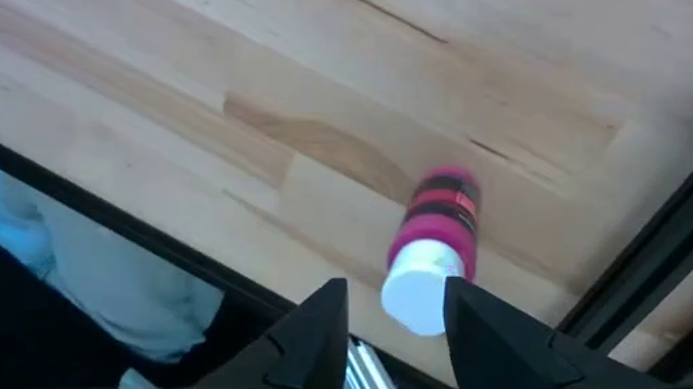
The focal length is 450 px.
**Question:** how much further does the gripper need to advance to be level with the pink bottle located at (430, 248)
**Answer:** Around 4.7 cm.

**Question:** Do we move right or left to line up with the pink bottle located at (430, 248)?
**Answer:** Right.

